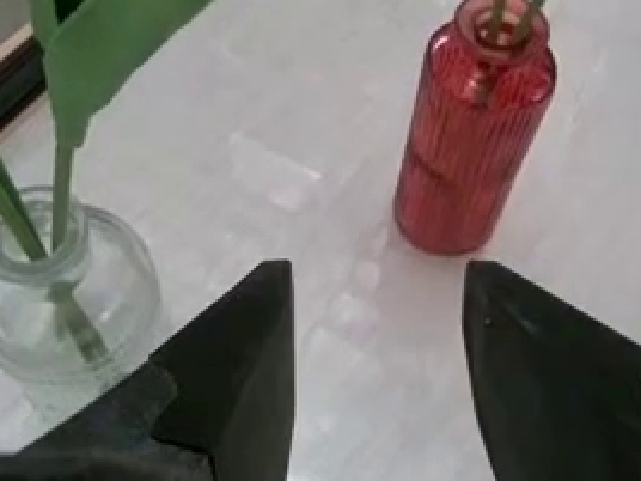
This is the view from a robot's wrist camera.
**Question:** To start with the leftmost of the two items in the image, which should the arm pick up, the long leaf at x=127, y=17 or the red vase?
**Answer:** The long leaf

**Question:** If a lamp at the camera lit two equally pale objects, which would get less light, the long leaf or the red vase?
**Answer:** The red vase

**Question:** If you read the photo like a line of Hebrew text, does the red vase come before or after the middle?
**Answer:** Before

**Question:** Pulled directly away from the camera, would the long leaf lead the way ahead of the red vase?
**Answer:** No

